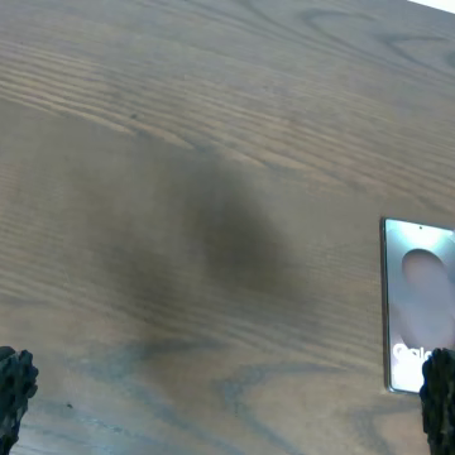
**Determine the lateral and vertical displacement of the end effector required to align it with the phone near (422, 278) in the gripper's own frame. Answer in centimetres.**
The gripper should go 18.5 cm to the right and 14.2 cm down.

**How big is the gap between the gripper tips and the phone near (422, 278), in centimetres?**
Close to 34.7 cm.

